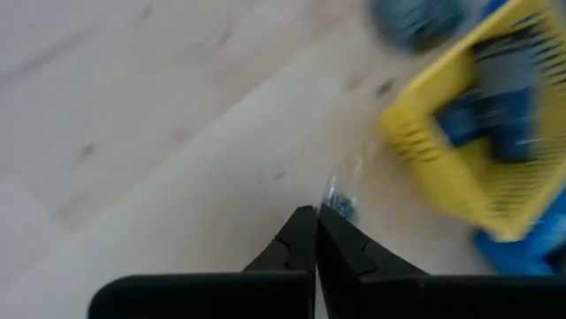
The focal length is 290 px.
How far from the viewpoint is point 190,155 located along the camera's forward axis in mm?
181

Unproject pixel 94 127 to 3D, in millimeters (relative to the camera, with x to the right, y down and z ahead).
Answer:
(-114, -21, 169)

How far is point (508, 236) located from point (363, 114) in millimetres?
118

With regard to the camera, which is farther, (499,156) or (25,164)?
(499,156)

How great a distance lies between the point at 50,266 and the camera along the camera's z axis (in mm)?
157

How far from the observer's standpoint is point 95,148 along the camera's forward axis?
16.8 centimetres

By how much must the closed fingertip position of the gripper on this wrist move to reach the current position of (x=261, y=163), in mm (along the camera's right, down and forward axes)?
(-26, -18, 82)

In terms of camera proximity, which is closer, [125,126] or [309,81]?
[125,126]

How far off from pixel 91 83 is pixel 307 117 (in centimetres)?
13.7

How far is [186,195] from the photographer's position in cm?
17.8

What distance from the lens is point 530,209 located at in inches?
6.81

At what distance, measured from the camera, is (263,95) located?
0.20m

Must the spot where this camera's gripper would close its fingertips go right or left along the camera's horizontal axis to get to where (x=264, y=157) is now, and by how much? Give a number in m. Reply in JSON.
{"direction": "left", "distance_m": 0.024}

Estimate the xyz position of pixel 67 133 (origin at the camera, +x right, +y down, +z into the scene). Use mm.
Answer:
(-127, -17, 166)

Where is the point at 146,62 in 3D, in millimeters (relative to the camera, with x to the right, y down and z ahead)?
(-88, -63, 180)

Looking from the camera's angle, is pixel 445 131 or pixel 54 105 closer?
pixel 54 105

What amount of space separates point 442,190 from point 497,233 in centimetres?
3.9

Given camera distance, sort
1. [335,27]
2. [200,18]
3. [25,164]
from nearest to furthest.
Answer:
[25,164]
[200,18]
[335,27]

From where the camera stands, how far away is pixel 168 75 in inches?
7.19

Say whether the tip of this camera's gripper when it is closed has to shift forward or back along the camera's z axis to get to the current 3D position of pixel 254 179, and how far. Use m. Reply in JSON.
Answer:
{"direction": "forward", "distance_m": 0.080}

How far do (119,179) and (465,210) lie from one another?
0.21 m

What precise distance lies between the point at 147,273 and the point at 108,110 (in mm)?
100

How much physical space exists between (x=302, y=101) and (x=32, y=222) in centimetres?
17.7

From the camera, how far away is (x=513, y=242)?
8.07 inches

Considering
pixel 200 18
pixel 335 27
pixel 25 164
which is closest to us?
pixel 25 164

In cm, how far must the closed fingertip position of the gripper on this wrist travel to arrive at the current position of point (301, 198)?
8.7

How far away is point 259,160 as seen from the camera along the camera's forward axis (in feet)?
0.63
